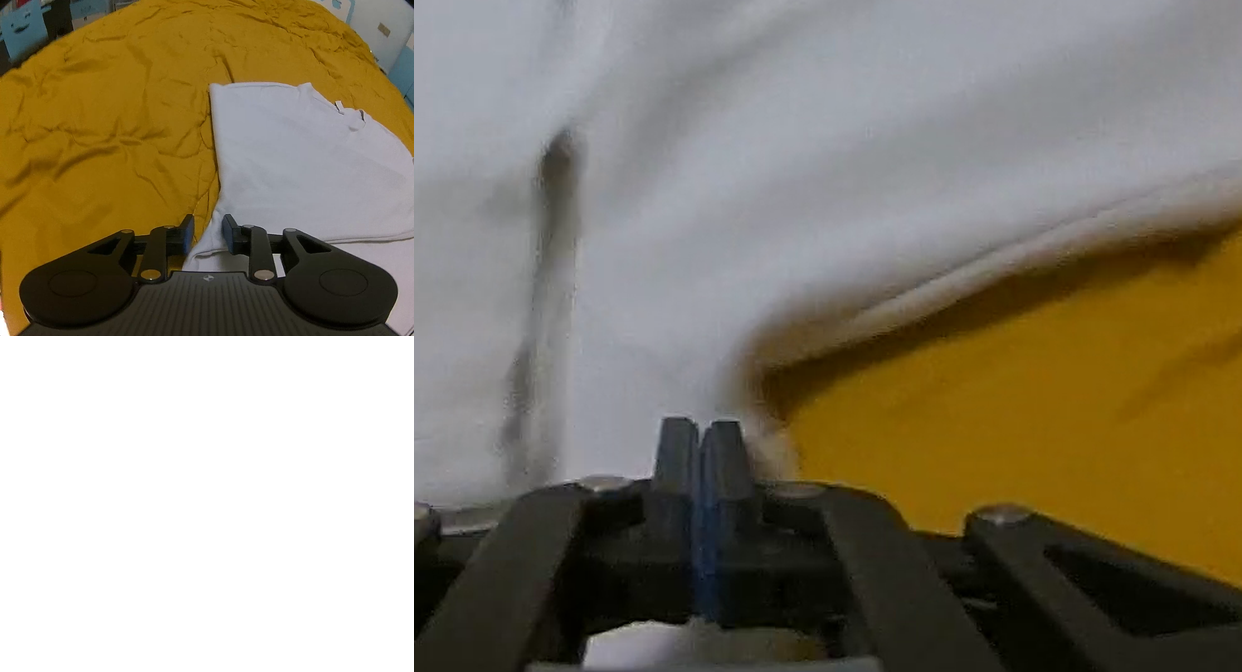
[INFO] depth to the spot at pixel column 872, row 248 (inches): 6.6
[INFO] further back: the spot at pixel column 1032, row 216 or the spot at pixel column 762, row 532: spot at pixel column 1032, row 216
[INFO] the spot at pixel column 1192, row 305 depth value (inches): 6.6
[INFO] the spot at pixel column 880, row 89 range from camera (inches): 7.3
[INFO] measured depth of the spot at pixel column 1175, row 153 (inches): 6.8
[INFO] the spot at pixel column 620, row 255 distance to camera (inches): 6.6
